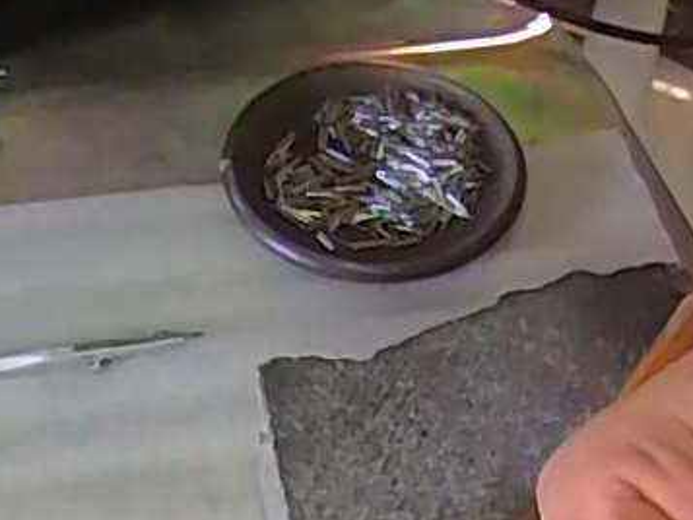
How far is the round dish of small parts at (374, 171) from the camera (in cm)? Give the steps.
Edges: (220, 171), (527, 171)
Actual size ≈ 12.1 cm
Size in the image = 527 - 220 = 307 px
Focal length ≈ 1120 px
Distance from the camera = focal length · actual size / size in the image = 1120 · 12.1 / 307 = 44.1 cm
